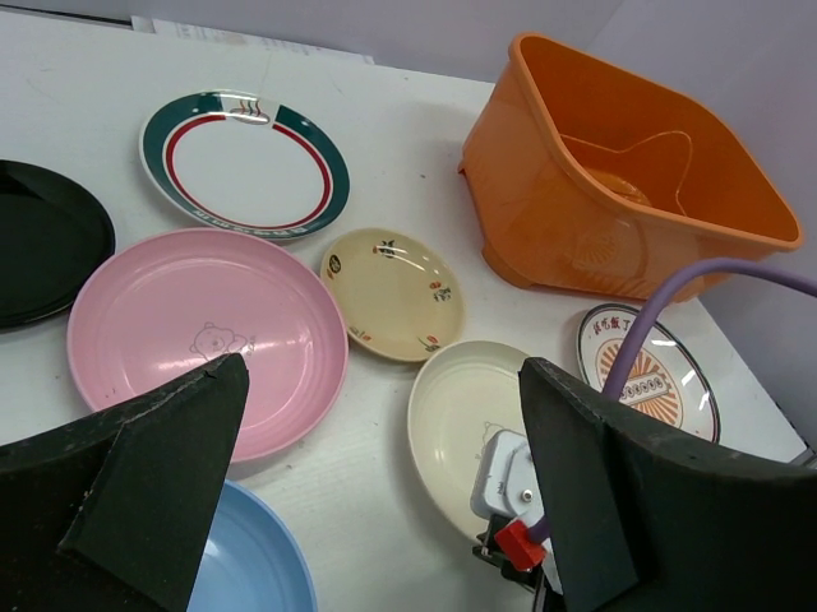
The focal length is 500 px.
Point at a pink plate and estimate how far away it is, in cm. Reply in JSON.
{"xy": [185, 298], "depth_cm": 40.7}
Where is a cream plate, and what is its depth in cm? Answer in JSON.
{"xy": [398, 296], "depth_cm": 49.9}
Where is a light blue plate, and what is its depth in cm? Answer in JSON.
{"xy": [253, 568], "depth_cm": 31.8}
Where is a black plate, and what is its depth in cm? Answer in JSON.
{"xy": [58, 239], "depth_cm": 37.9}
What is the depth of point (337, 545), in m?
0.356
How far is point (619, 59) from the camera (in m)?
0.854
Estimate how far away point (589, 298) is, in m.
0.626
